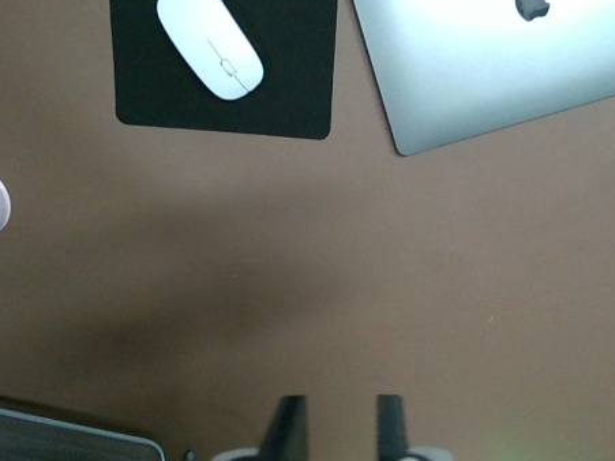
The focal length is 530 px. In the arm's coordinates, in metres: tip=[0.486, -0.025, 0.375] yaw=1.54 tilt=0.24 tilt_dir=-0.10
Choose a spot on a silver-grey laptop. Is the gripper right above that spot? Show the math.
Silver-grey laptop: pixel (512, 8)
Where the gripper would land: (369, 166)
Gap right in the picture ~ 0.132 m
Gap up in the picture ~ 0.141 m
Picture right, in the arm's axes = (cos(yaw), sin(yaw)) = (cos(1.54), sin(1.54)) = (0.031, 1.000)
Picture up, in the arm's axes = (-sin(yaw), cos(yaw)) = (-1.000, 0.031)
Move = gap right * picture right + gap up * picture up = 0.132 * (0.031, 1.000) + 0.141 * (-1.000, 0.031) = (-0.137, 0.136) m
Target = tip + move = (0.486, -0.025) + (-0.137, 0.136) = (0.349, 0.111) m
Distance to move = sqrt((-0.137)**2 + 0.136**2) = 0.193 m
Lined up (within 0.02 m)? 0.193 >= 0.02, so no
